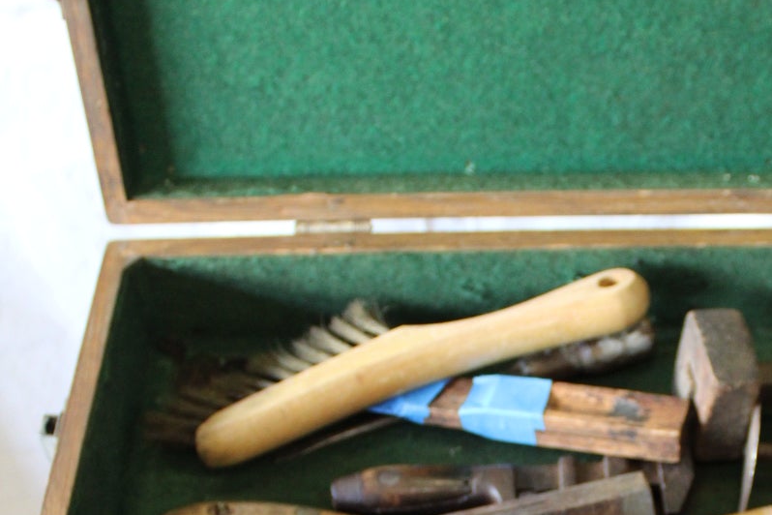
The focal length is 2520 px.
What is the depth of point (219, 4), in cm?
99.5
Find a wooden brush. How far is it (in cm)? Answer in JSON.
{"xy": [333, 341], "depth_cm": 103.1}
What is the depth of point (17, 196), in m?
1.185
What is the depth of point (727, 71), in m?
1.018
